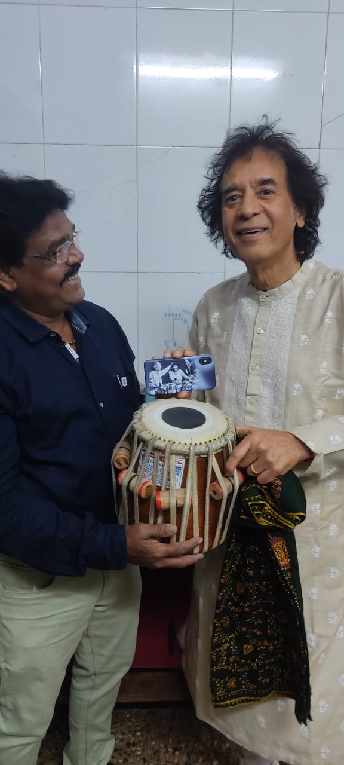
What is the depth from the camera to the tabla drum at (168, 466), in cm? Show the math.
Edges: (176, 399), (176, 541)
Physical size across the line of sight ≈ 25.6 cm
Size in the image = 541 − 399 = 142 px
Focal length ≈ 450 px
Depth = focal length × physical size ÷ size in the image = 450 × 25.6 ÷ 142 = 81.1 cm
